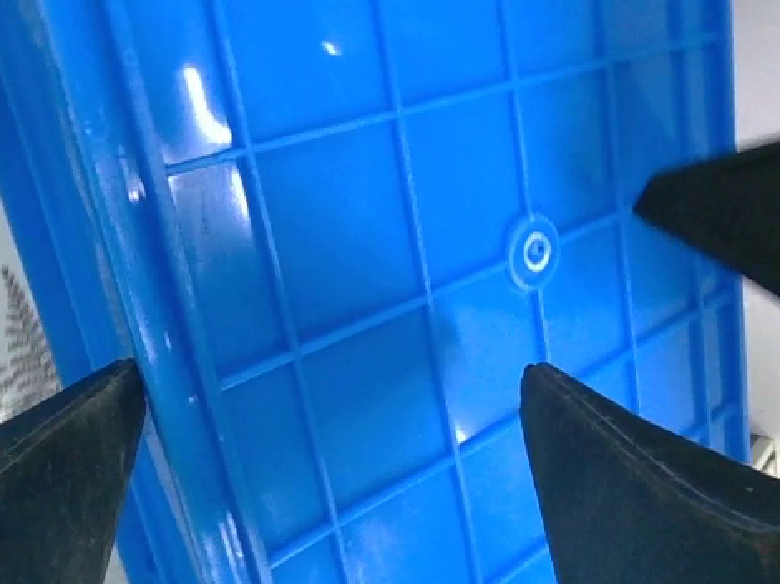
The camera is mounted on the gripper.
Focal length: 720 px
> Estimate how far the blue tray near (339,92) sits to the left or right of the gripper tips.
0.001 metres right.
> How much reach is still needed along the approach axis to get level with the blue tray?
0.036 metres.
